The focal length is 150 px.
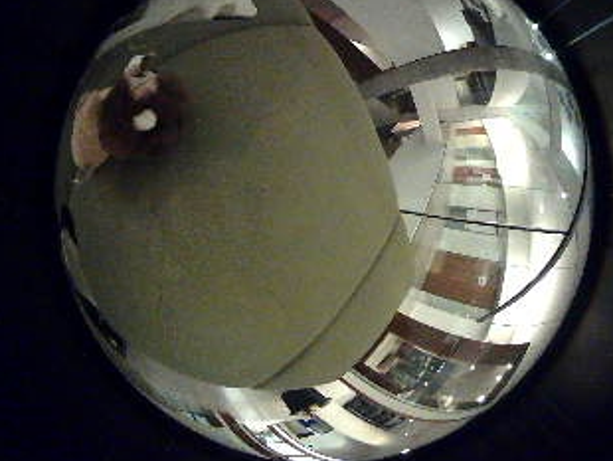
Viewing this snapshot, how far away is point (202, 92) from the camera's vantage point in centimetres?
10.1

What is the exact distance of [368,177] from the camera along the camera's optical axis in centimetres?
28.6

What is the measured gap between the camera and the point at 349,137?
0.228 metres

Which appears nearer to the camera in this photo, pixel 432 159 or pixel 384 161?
pixel 384 161

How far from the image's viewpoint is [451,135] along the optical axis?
2.800 m

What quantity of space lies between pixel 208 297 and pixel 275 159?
208 millimetres

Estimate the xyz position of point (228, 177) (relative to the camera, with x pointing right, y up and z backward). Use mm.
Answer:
(-91, 56, -154)

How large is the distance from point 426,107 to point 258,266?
550.0 centimetres

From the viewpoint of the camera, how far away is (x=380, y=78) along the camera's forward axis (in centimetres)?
245.7

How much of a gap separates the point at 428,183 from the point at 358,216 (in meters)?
3.407

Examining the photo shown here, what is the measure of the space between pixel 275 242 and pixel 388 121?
6.870m

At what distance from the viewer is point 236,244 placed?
18.3 cm

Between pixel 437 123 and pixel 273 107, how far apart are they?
5506 mm

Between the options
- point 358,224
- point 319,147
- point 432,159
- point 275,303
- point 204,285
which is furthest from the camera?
point 432,159

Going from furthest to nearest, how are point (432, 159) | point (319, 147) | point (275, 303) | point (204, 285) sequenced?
1. point (432, 159)
2. point (275, 303)
3. point (319, 147)
4. point (204, 285)

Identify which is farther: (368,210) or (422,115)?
(422,115)

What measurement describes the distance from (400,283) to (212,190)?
73.9 centimetres

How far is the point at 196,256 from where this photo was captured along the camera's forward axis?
0.526ft

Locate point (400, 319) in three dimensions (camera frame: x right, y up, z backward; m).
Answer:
(0.995, -1.072, -1.402)

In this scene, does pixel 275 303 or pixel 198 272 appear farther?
pixel 275 303

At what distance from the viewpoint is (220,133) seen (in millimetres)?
132

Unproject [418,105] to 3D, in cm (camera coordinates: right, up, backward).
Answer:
(342.0, 361.4, -268.1)

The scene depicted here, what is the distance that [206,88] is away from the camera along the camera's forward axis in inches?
3.97
